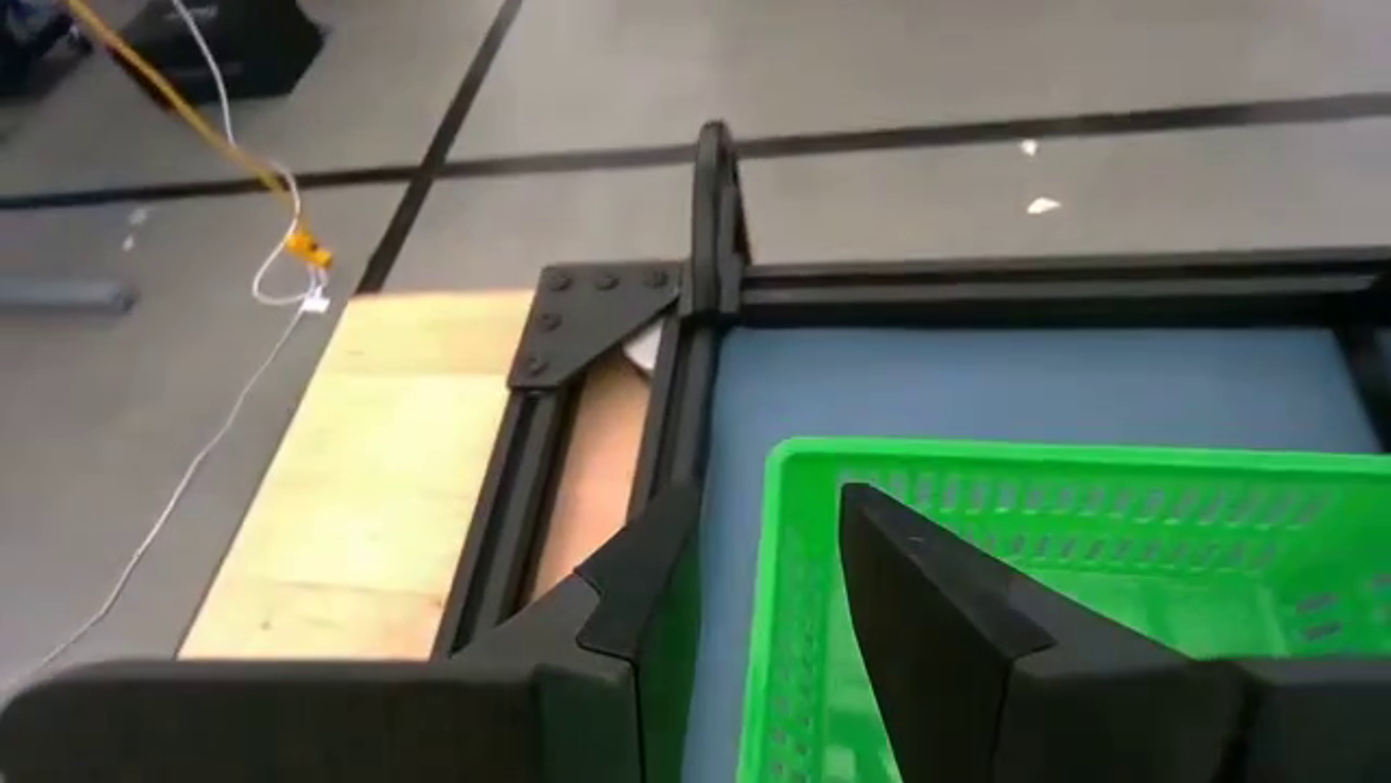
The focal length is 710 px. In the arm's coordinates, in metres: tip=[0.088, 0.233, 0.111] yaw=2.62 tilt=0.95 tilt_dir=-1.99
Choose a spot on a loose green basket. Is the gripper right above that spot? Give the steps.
Loose green basket: at (1087, 542)
Where the gripper would land: (791, 660)
Error right in the image ≈ 0.088 m
Error up in the image ≈ 0.035 m
Image right, in the arm's axes = (cos(yaw), sin(yaw)) = (cos(2.62), sin(2.62)) = (-0.867, 0.498)
Image up, in the arm's axes = (-sin(yaw), cos(yaw)) = (-0.498, -0.867)
Move = error right * image right + error up * image up = 0.088 * (-0.867, 0.498) + 0.035 * (-0.498, -0.867) = (-0.094, 0.013) m
New position = tip + move = (0.088, 0.233) + (-0.094, 0.013) = (-0.006, 0.246) m
Distance to move = sqrt((-0.094)^2 + 0.013^2) = 0.095 m
Lined up (within 0.02 m)? 0.095 >= 0.02, so no
